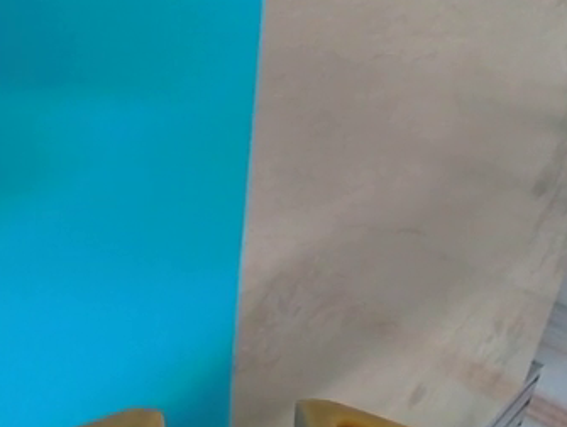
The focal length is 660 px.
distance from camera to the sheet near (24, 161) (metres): 0.115
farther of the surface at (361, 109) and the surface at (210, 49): surface at (361, 109)
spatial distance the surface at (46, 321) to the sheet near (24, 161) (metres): 0.037
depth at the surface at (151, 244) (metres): 0.152
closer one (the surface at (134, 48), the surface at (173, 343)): surface at (134, 48)
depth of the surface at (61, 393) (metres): 0.145
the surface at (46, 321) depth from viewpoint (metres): 0.134
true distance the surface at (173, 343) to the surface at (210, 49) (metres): 0.077
